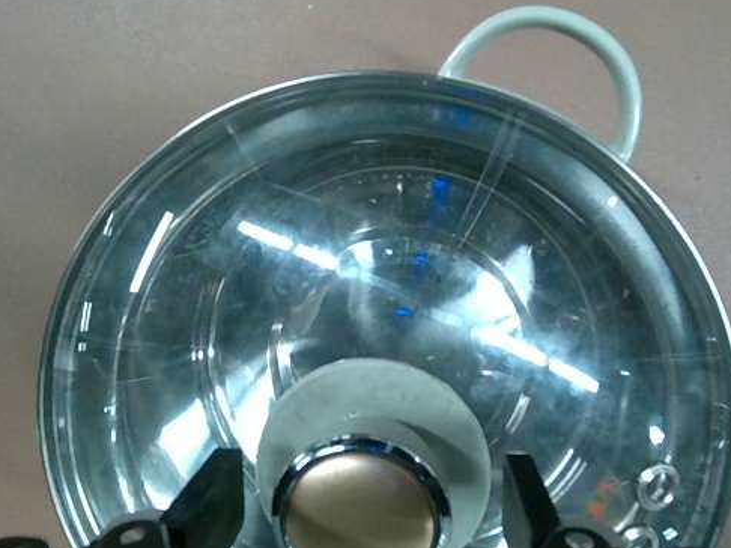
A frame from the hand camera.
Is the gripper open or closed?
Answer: The gripper is open.
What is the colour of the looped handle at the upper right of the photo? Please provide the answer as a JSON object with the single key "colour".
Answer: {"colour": "light green"}
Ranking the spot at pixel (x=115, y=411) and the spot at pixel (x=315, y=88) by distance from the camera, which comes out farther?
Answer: The spot at pixel (x=115, y=411).
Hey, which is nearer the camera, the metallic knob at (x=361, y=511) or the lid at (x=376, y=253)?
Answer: The metallic knob.
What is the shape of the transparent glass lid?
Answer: The transparent glass lid is round.
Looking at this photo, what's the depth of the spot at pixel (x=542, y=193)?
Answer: 8.0 inches.
